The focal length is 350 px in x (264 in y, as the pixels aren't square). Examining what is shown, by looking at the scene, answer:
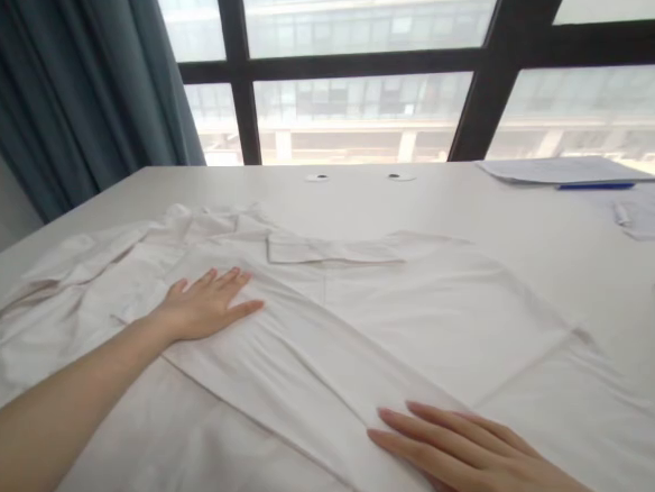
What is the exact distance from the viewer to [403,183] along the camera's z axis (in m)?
0.853

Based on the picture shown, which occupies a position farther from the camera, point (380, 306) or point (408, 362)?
point (380, 306)

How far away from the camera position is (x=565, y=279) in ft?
1.540

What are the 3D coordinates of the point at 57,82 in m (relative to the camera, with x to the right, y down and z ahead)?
(-0.797, -0.632, 1.067)

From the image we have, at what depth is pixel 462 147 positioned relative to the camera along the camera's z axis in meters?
1.392

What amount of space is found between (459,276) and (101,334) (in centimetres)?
42.8

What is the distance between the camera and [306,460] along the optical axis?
22.1 centimetres

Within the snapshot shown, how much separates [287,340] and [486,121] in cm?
132.6

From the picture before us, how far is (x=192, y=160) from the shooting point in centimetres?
124.6

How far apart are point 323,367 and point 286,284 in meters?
0.164

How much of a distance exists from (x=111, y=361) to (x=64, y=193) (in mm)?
1310

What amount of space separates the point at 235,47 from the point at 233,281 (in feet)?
3.838

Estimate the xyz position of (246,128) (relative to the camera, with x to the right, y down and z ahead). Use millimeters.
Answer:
(-294, -541, 1333)

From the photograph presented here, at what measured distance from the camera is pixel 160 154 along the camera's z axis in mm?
1193

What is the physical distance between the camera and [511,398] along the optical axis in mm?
289

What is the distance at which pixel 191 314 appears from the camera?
336mm

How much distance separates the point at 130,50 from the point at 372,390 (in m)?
1.296

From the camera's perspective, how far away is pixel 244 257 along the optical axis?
49.6 cm

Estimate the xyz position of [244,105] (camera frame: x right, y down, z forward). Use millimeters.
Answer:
(-292, -620, 1297)
